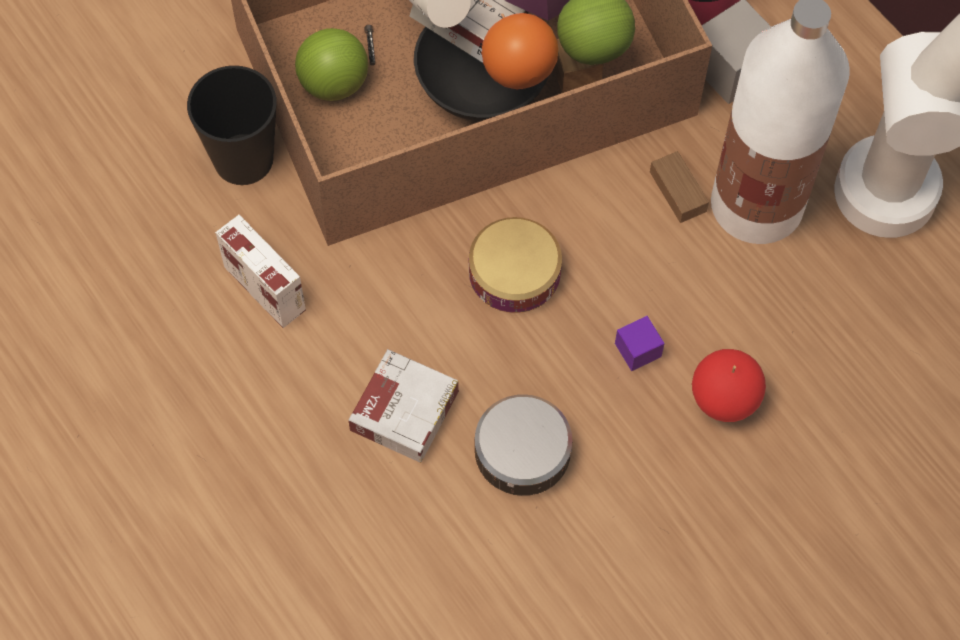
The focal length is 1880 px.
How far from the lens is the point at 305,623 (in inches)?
62.81

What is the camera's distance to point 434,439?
1.668 meters

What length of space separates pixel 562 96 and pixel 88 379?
0.496 metres

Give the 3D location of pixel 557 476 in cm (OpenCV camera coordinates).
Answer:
(6.7, 13.6, 163.2)

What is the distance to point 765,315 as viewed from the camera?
1723mm

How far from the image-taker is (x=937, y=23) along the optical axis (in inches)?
115.38

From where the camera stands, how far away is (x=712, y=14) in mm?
1843

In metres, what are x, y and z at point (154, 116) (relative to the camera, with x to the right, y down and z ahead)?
(-0.313, -0.196, 1.810)

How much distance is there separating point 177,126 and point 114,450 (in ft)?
1.100

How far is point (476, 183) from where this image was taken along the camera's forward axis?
1758mm

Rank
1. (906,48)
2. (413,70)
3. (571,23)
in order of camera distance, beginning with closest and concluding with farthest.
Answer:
(906,48)
(571,23)
(413,70)

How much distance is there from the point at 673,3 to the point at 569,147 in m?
0.165

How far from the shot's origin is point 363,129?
180.1cm

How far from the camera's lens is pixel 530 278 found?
1698 mm

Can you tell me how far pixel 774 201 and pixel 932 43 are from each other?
7.98 inches

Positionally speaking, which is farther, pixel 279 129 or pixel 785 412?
pixel 279 129

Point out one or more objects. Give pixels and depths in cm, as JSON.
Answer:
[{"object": "bottle", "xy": [779, 125], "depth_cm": 156.7}, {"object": "cup", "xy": [233, 116], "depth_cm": 177.3}]
